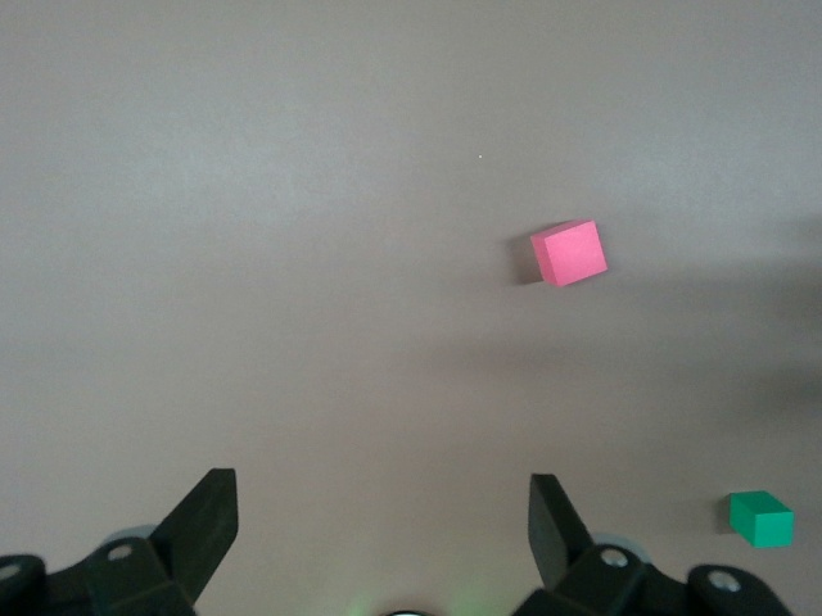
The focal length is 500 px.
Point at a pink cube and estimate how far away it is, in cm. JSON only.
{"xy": [569, 249], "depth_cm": 55.8}
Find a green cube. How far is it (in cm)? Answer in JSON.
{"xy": [760, 519], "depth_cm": 63.8}
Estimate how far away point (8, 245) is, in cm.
60.1
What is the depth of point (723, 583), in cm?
9.5
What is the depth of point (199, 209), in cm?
59.9
